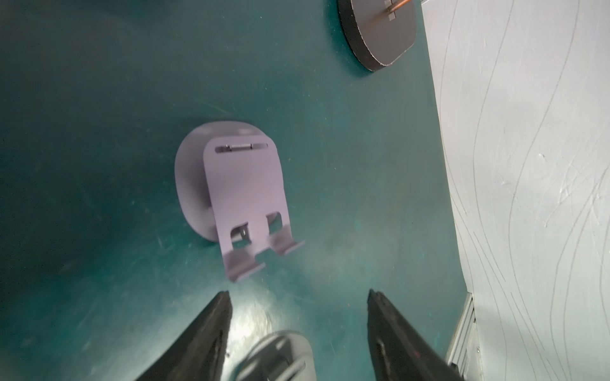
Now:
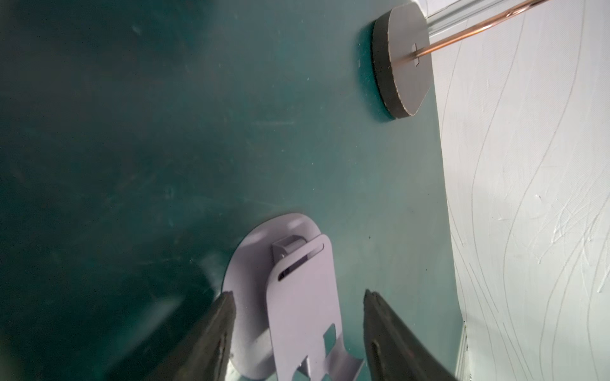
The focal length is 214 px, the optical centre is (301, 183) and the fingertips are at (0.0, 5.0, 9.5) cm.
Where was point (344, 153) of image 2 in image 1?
[304, 89]
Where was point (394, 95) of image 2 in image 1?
[361, 44]
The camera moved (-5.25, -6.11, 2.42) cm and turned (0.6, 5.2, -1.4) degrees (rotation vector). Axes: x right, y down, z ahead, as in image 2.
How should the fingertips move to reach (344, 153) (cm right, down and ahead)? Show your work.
In image 1: (304, 89)
Lens distortion: small, but non-square pixels can throw off triangulation
Depth ≈ 18.8 cm
Right of the camera = (x - centre x) * depth / focal length = (344 - 301) * 18.8 / 214 = 3.8 cm
Down from the camera = (y - centre y) * depth / focal length = (153 - 183) * 18.8 / 214 = -2.6 cm
From the fingertips = (right, down, depth) - fingertips = (3.8, -2.6, 18.8) - (0.0, 5.0, 9.5) = (3.8, -7.6, 9.3) cm
Is that point where the fingertips would close? no
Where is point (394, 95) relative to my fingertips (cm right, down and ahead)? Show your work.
In image 1: (361, 44)
Lens distortion: small
Corrected for the turn = (361, 44) rotated by (-0.6, -5.2, 1.4) degrees = (343, 51)
Disparity in x = 343 - 394 = -51 px
Pixels from centre = 343 - 301 = 42 px
Depth = (focal length * move right - pixels from centre * move ahead) / disparity = (214 * (-5.25) - 42 * 2.42) / (-51) = (-1123.5 - 101.64) / (-51) = -1225.14 / (-51) = 24.0 cm
Right of the camera ≈ 10.4 cm
Down from the camera ≈ -9.3 cm
From the fingertips = (right, down, depth) - fingertips = (10.4, -9.3, 24.0) - (0.0, 5.0, 9.5) = (10.4, -14.3, 14.5) cm
Is that point where the fingertips would close? no
